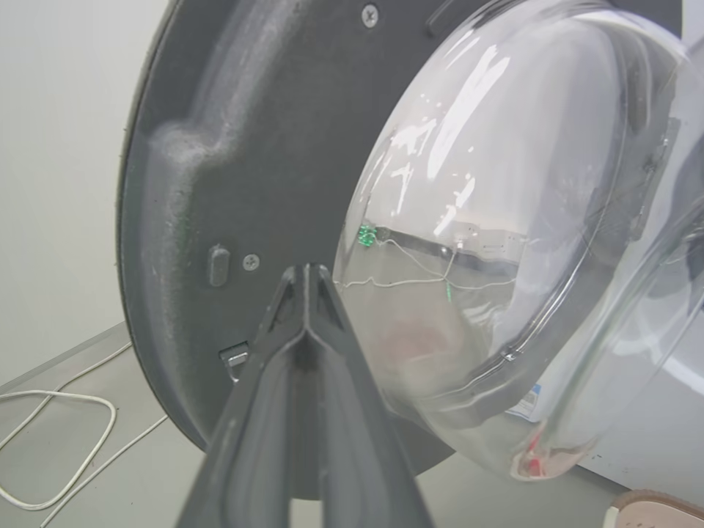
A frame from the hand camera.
- Need depth of pixel (x=22, y=492) from the camera. In cm, please. Reply in plain English.
- Somewhere near 53.1 cm.
- Can you see whether pixel (x=86, y=379) or pixel (x=118, y=447) is farther from the camera? Reply in plain English.
- It's pixel (x=86, y=379).
- At what distance from the camera does pixel (x=438, y=509) appear (cm)? Reply in plain English.
- The camera is 57.5 cm from pixel (x=438, y=509).
- depth of pixel (x=176, y=463)
In cm, please. Reply in plain English.
- Depth: 61.2 cm.
